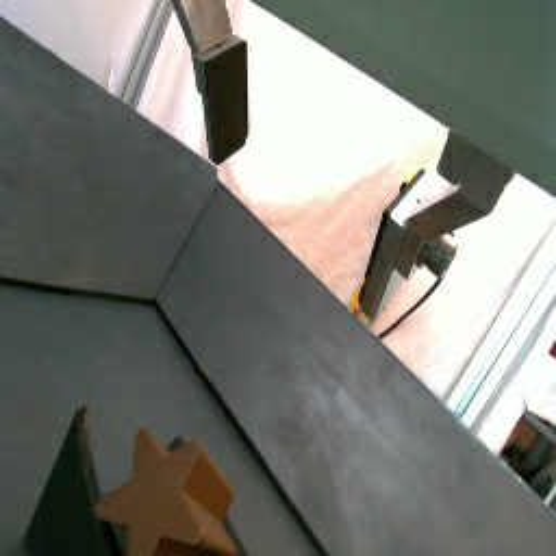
Q1. Under 2000 mm from the camera, point (81, 68)? (yes/no)
A1. Yes.

Q2. How far is point (137, 457) from where the picture was taken?
A2. 172 mm.

Q3. Which has the lower depth value, point (77, 361) or point (183, 194)?
A3. Point (77, 361).

Q4. How far from the camera would you say point (174, 96) is?
A4. 863 mm.

Q5. depth of point (517, 335)
A5. 439 mm.

Q6. how far away is point (494, 402) from the camera in this shot
A6. 445 mm.

Q7. Say how far point (137, 457) is from point (81, 68).
A7. 943 mm.

